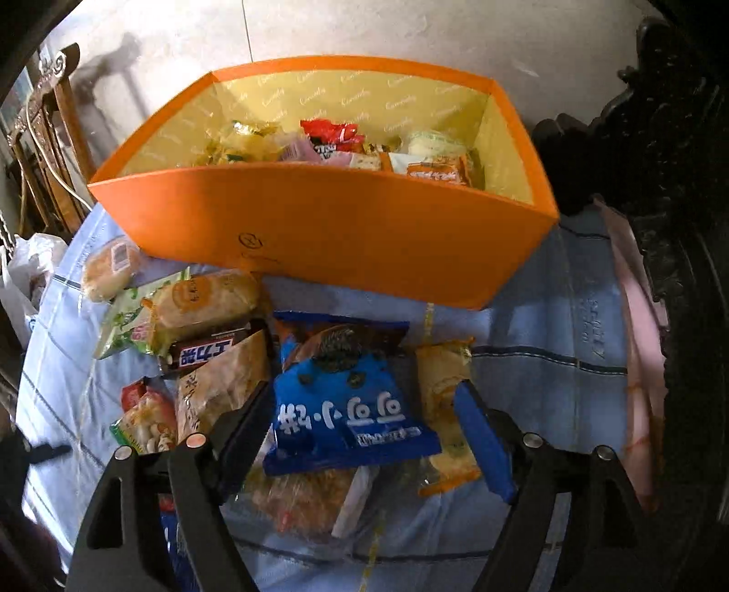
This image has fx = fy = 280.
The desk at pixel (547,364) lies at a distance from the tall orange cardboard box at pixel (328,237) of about 8 inches.
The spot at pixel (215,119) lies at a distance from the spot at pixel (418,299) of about 13 inches.
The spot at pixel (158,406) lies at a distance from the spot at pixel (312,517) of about 5 inches.
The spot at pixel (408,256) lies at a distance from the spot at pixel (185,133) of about 11 inches.
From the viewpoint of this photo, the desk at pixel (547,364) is 8 inches away.
